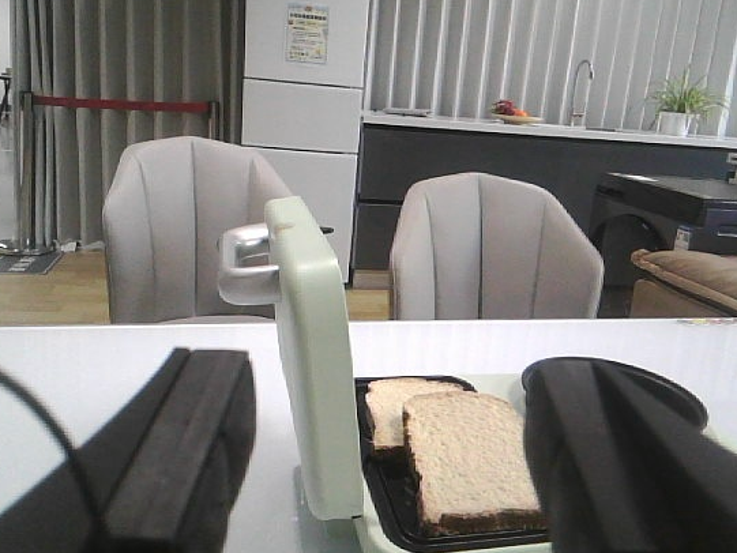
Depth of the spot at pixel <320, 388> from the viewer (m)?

0.375m

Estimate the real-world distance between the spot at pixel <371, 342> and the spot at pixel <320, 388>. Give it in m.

0.535m

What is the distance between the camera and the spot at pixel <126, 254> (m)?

1.591m

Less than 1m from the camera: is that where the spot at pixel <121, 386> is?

Yes

